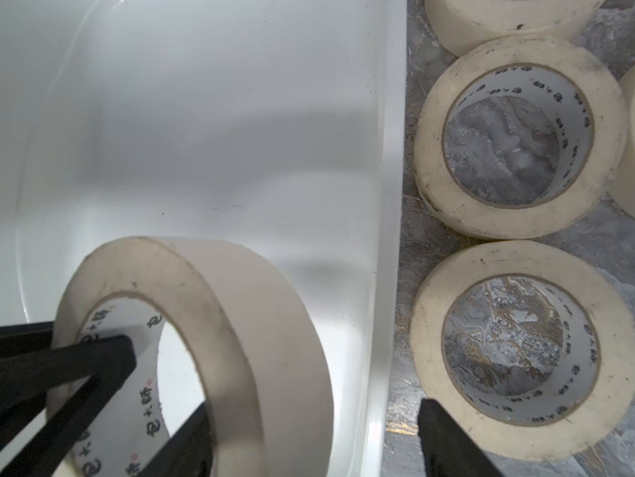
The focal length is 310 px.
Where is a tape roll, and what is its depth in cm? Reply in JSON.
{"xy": [539, 69], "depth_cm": 18.4}
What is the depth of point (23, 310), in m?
0.28
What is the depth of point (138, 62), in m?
0.30
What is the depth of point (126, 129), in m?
0.29
